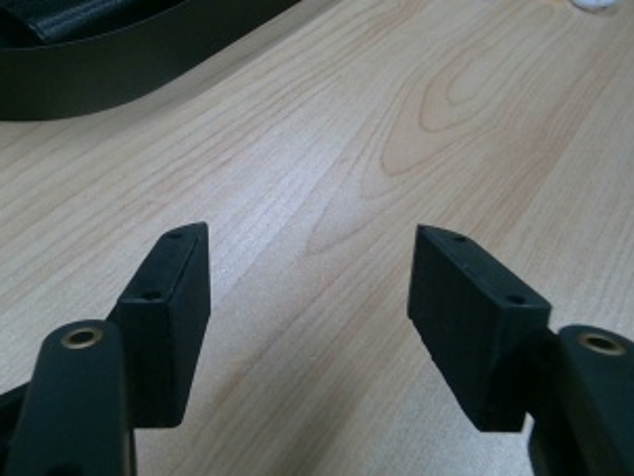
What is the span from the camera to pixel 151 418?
0.239 feet

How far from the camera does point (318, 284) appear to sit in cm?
14.0

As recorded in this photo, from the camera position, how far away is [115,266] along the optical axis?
13.4 cm

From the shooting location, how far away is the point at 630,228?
0.555 feet

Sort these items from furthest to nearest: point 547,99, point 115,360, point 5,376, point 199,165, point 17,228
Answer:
point 547,99 → point 199,165 → point 17,228 → point 5,376 → point 115,360

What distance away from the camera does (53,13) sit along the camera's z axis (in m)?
0.164

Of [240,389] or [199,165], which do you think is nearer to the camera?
[240,389]

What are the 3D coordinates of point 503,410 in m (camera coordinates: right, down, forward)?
(0.030, 0.028, 0.077)

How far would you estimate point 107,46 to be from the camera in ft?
0.493

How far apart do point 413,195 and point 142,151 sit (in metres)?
0.099

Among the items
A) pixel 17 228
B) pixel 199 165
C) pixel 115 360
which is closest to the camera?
pixel 115 360

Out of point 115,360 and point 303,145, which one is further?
point 303,145

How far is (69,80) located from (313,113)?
9.2 centimetres

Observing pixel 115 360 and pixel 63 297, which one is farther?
pixel 63 297

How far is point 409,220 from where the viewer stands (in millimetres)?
159

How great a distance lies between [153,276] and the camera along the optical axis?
0.076 m

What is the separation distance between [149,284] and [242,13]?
159 mm

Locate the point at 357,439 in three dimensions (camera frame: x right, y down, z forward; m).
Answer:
(0.010, 0.051, 0.118)

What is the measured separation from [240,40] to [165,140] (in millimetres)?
70

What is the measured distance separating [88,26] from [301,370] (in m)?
0.154

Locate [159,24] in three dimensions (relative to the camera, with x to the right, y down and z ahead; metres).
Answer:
(-0.057, -0.078, 0.158)

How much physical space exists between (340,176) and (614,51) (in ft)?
0.532

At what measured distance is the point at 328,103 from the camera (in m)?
0.187
